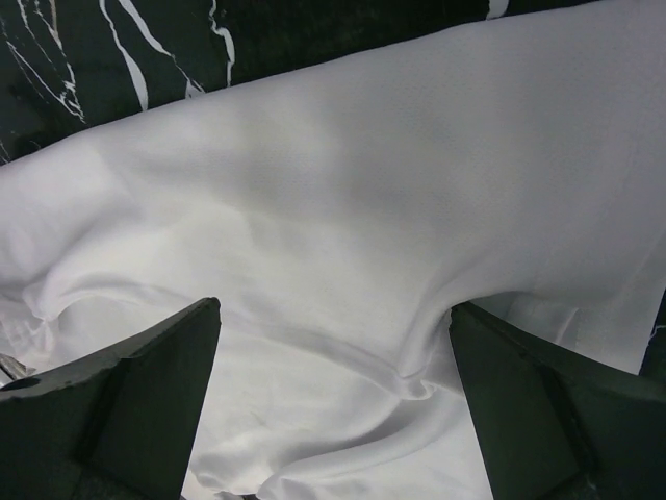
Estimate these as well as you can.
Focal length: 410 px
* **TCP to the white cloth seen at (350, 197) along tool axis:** 2 cm
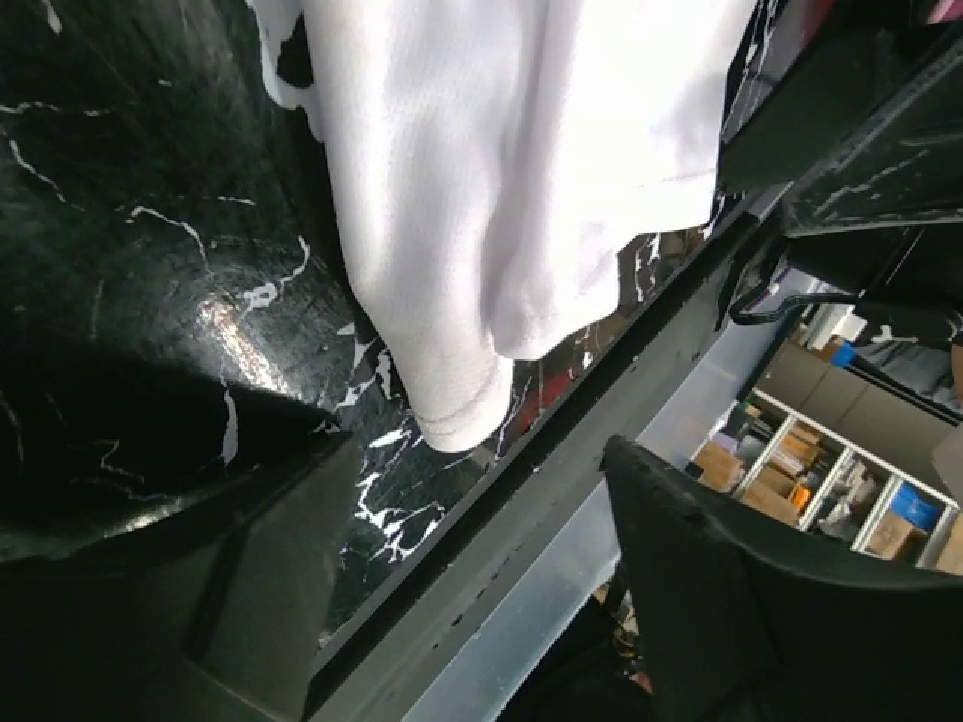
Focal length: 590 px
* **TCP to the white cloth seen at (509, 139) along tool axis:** 2 cm
